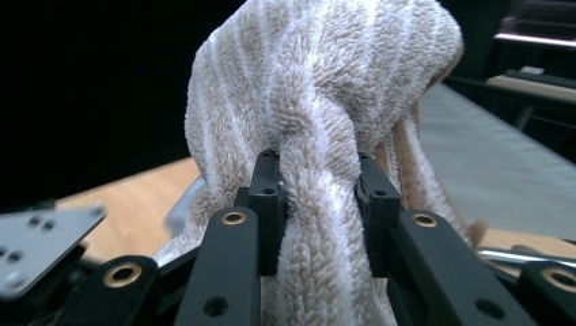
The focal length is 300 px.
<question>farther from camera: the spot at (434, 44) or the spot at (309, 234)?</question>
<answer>spot at (434, 44)</answer>
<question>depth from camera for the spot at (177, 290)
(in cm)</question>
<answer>6.7</answer>
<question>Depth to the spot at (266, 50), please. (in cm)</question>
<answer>9.9</answer>
